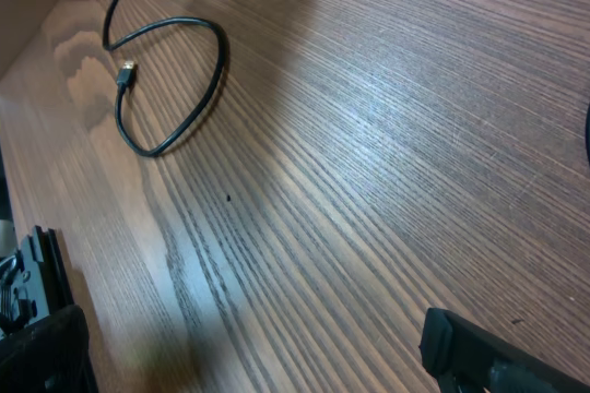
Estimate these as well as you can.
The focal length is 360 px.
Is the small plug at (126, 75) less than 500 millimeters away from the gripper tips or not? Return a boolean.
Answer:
True
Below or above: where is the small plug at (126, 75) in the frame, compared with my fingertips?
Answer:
Above
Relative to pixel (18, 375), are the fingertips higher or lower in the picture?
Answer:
Higher
